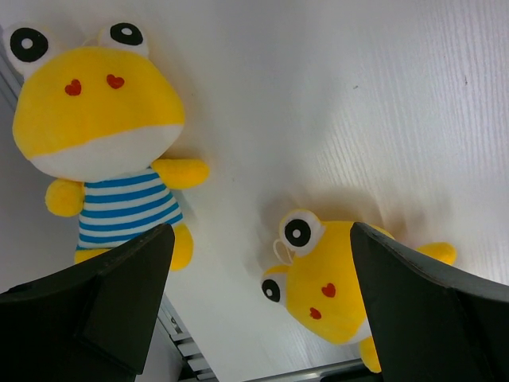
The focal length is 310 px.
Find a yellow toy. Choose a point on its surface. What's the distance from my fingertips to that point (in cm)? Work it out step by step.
Where the fingertips would meet: pixel (260, 231), depth ≈ 14.9 cm
Yellow toy: pixel (98, 117), depth ≈ 20.4 cm
Ahead = object depth − fingertip depth = 20.4 − 14.9 = 5.5 cm
Right of the fingertips ≈ -10.7 cm
Down from the fingertips ≈ -6.8 cm
Straight-line distance = √(ahead² + right² + down²) = √(5.5² + (-10.7)² + (-6.8)²) = 13.8 cm
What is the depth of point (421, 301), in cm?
8.2
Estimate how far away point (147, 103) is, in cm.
22.3
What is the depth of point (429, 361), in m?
0.080
